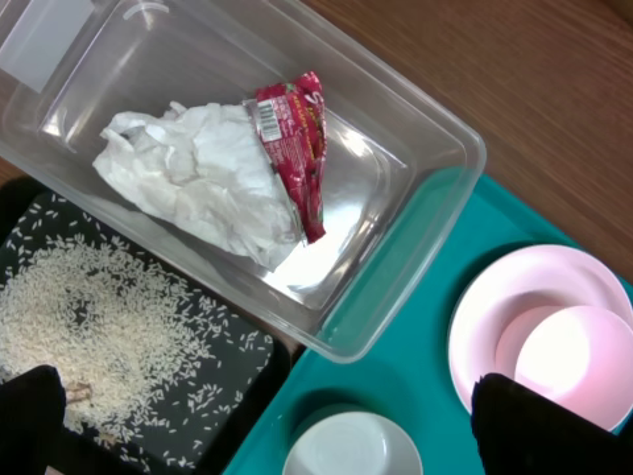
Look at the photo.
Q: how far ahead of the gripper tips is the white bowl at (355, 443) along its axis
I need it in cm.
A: Approximately 20.2 centimeters
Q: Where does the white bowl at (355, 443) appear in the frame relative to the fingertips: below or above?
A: Below
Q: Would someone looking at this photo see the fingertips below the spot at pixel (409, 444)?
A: No
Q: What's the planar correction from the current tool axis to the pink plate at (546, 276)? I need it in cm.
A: Right 25.9 centimeters / down 13.5 centimeters
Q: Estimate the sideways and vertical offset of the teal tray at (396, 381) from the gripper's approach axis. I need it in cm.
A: Right 11.7 centimeters / down 22.5 centimeters
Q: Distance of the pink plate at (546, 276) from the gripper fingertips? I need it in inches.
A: Approximately 15.7 inches
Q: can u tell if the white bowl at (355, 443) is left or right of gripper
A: Right
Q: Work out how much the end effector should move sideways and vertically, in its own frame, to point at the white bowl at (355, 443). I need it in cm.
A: Right 7.8 centimeters / down 27.3 centimeters
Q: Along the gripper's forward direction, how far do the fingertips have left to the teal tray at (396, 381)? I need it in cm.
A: Approximately 23.1 centimeters
